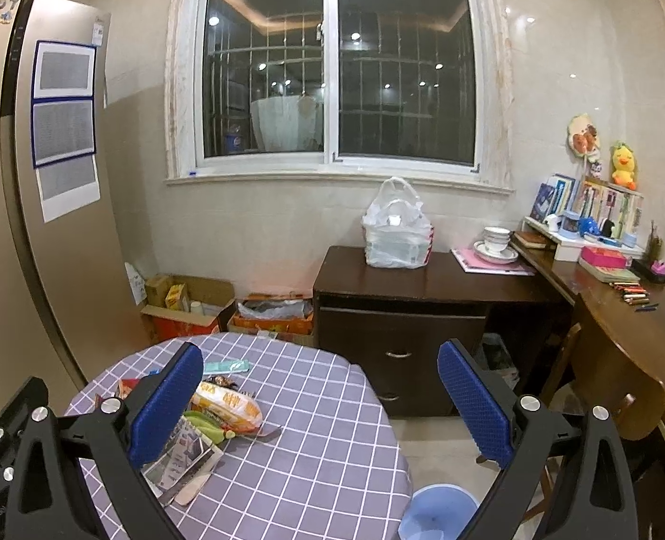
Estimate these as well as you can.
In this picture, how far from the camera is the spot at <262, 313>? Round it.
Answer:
1.3 meters.
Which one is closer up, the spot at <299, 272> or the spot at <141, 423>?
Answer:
The spot at <141, 423>.
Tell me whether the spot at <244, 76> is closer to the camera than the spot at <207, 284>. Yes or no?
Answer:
Yes.
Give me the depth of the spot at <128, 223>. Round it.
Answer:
1.4 meters.
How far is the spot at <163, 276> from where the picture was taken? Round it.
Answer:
1.4 meters.
